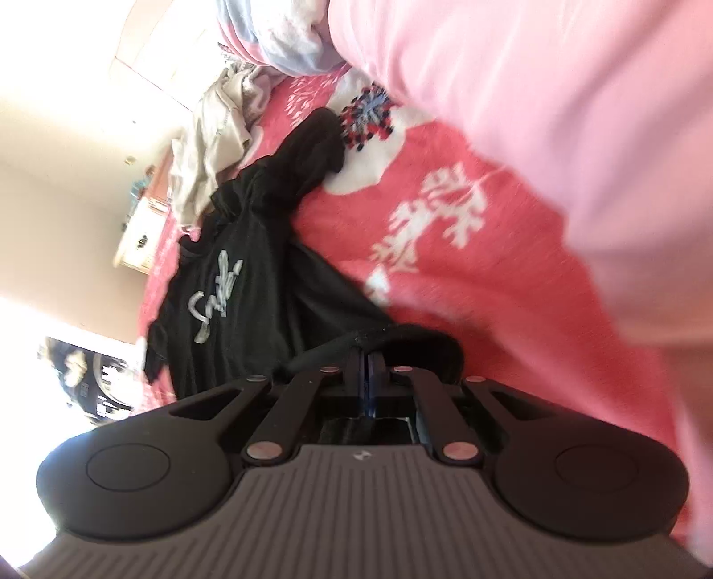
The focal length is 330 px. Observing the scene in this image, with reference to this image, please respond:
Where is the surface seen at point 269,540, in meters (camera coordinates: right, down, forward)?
(-0.014, 0.036, 0.038)

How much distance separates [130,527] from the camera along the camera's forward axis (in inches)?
1.31

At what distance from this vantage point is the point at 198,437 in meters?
0.06

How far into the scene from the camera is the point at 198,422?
64 mm

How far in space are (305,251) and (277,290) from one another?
48 mm

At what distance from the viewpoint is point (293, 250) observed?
338 millimetres

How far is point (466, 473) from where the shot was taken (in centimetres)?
5.3

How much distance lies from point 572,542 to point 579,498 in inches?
0.39

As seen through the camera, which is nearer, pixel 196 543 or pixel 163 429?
pixel 196 543

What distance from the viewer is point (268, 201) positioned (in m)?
0.36

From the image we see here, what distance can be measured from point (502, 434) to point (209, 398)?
73 mm

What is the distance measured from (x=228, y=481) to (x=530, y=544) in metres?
0.05

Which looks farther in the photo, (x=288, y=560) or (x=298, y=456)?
(x=298, y=456)

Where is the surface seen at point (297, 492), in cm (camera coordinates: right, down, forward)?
(-1.1, 3.3, 4.9)

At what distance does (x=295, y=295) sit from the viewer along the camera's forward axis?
0.31m

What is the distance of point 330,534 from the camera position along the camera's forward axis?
4.0 cm

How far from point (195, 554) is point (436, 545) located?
0.04 metres

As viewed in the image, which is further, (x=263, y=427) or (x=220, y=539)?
(x=263, y=427)

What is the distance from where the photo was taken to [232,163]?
0.60 metres

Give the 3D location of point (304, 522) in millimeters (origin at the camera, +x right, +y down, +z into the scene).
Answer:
(-9, 35, 42)

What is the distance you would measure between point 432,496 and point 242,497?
3.2 cm
